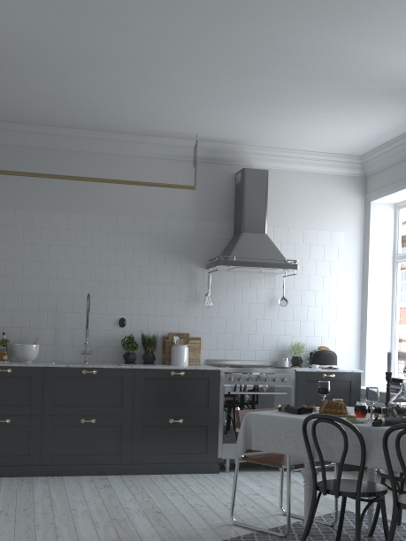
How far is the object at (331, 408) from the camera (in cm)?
520.4
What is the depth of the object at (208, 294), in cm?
813.3
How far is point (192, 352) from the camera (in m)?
8.083
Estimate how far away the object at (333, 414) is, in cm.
521.3
